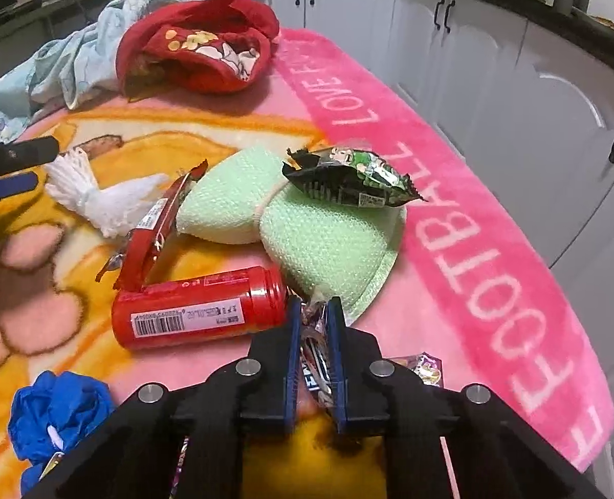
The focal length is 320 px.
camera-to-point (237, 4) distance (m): 0.284
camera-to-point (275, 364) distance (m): 0.087
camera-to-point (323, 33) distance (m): 1.157
